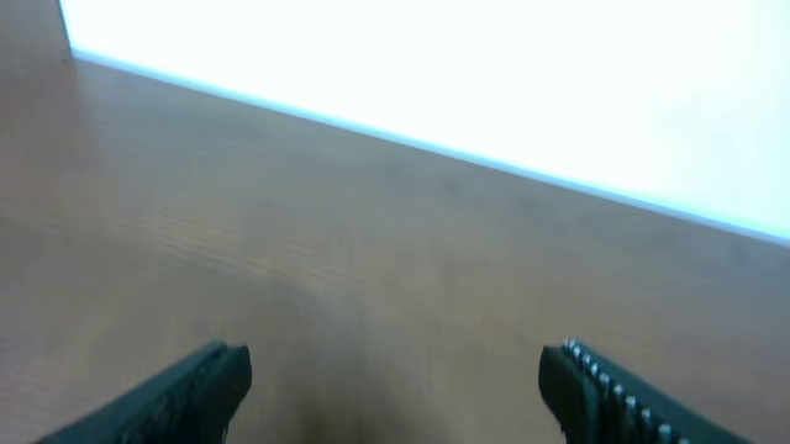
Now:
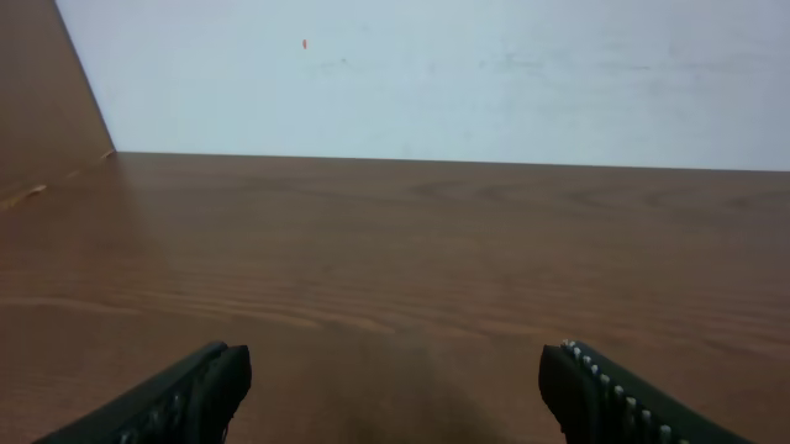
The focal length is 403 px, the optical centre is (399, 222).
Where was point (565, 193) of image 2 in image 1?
[517, 201]
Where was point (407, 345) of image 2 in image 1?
[348, 317]
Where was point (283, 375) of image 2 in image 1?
[228, 325]
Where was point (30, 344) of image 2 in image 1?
out of view
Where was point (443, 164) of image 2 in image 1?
[412, 149]
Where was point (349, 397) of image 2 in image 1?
[288, 356]
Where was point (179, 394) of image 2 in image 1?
on the gripper
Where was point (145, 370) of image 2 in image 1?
[89, 299]
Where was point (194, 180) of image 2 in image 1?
[158, 110]
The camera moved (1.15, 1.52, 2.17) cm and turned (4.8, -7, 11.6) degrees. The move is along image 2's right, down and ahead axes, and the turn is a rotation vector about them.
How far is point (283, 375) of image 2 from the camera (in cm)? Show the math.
In image 1: (228, 325)
Lens distortion: small
Corrected for the turn = (228, 325) rotated by (-4.8, 7, -11.6) degrees = (306, 384)
Parallax in x = 306 - 283 = 23 px
Pixels from centre = 306 - 399 = -93 px
Depth = (focal length · move right - pixels from centre · move ahead) / parallax = (403 · 1.15 - (-93) · 2.17) / 23 = (463.45 - (-201.81)) / 23 = 665.26 / 23 = 28.9 cm
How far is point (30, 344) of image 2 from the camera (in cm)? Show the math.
In image 1: out of view, so can't triangulate
Depth ≈ 31.4 cm
